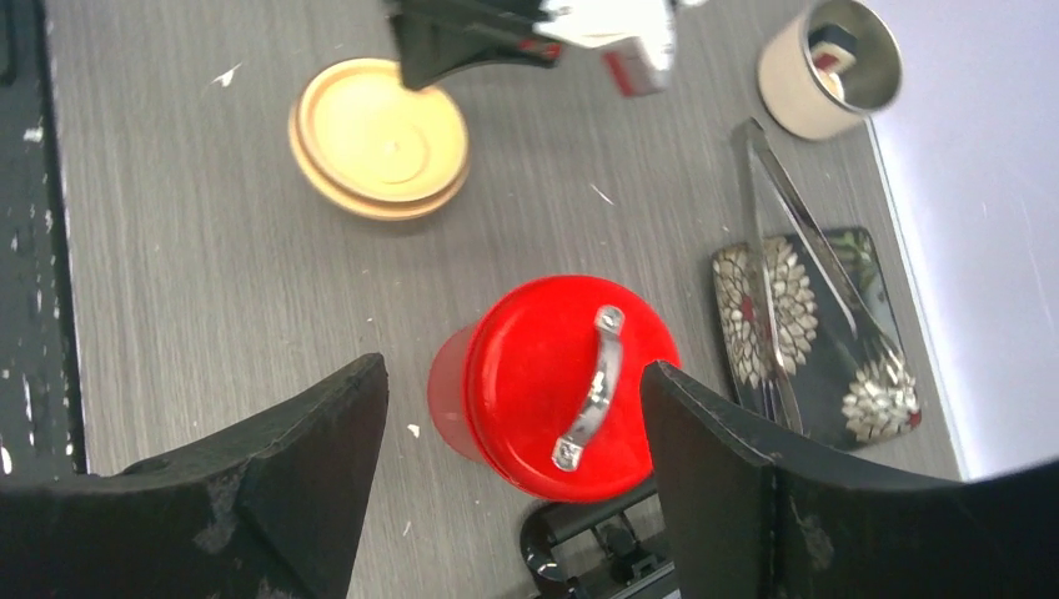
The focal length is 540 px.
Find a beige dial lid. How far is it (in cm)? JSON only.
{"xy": [376, 134], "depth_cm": 35.0}
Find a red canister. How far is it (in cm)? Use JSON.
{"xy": [538, 371], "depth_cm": 24.3}
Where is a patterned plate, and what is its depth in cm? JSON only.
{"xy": [858, 412], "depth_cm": 48.3}
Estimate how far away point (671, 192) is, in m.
0.48
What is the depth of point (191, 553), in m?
0.06
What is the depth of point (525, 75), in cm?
45.1
